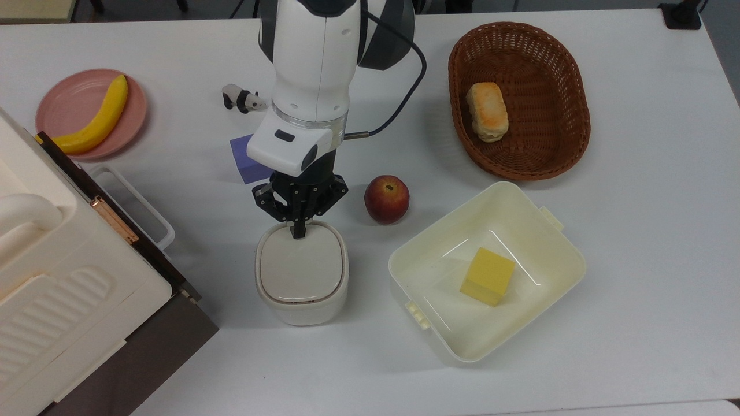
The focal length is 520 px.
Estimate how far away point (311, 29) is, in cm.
47.9
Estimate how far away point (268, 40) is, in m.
0.552
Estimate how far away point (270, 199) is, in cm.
66.0
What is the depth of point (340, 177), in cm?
70.3
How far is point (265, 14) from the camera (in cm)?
54.6
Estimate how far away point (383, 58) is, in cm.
60.5
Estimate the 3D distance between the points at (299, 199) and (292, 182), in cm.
4.7
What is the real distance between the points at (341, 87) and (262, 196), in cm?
19.4
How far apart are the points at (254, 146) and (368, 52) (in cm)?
17.5
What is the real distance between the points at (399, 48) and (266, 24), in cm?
15.2
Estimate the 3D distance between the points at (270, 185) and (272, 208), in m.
0.033
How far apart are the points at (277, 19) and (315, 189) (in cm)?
22.7
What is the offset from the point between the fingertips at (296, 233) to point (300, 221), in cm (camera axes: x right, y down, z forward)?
1.0, -1.7, -3.0
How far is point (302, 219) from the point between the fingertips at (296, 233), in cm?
3.7
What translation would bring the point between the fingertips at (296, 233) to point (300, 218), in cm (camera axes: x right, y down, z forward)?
1.0, -2.1, -2.9
